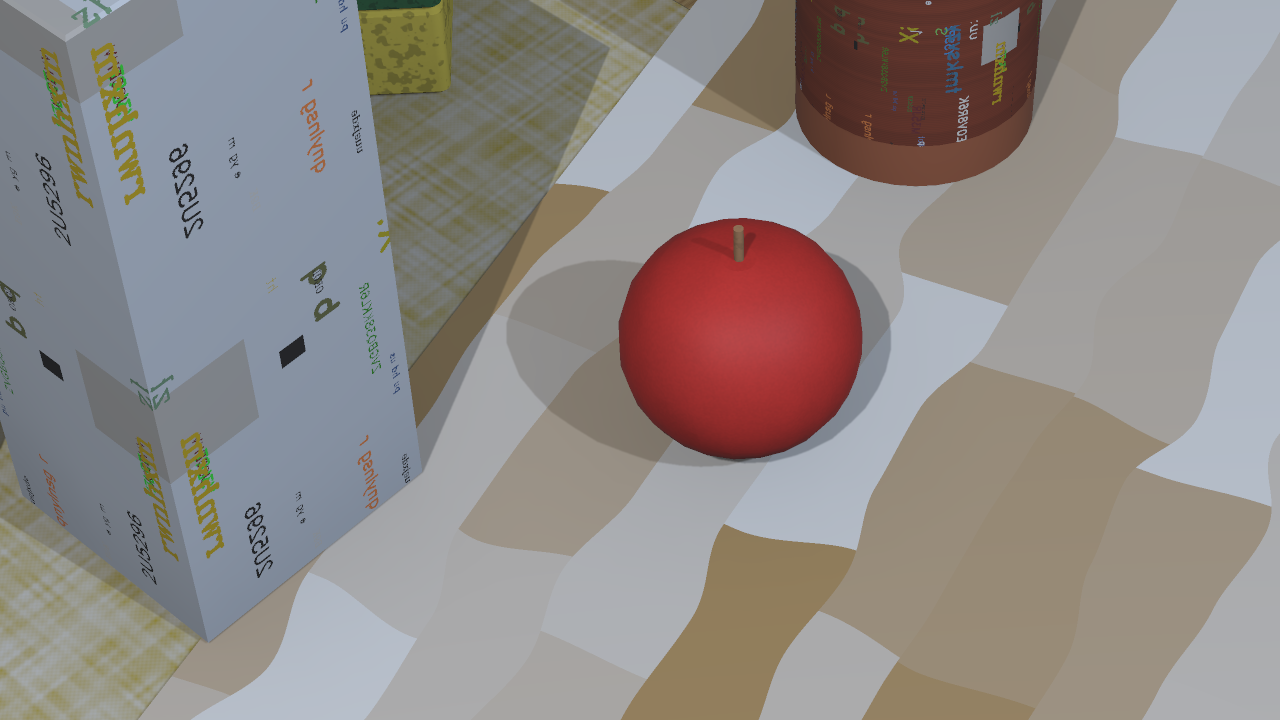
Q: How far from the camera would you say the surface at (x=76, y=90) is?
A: roughly 0.567 m
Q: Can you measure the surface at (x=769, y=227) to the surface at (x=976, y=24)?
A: roughly 0.091 m
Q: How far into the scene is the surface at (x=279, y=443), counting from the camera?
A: roughly 0.678 m
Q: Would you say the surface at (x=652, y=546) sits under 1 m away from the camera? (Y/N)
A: Y
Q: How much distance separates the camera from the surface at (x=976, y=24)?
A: roughly 0.758 m
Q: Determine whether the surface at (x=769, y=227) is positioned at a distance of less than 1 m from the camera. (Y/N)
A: Y
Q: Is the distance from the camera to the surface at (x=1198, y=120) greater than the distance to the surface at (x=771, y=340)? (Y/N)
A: Y
